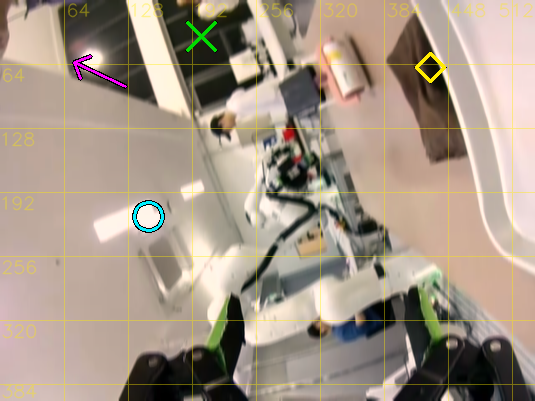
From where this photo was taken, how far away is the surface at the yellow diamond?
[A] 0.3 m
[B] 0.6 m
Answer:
A
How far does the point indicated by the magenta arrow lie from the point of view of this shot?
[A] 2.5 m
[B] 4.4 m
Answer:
B
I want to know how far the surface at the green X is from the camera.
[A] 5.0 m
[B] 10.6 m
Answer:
A
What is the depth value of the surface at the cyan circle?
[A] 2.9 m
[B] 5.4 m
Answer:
A
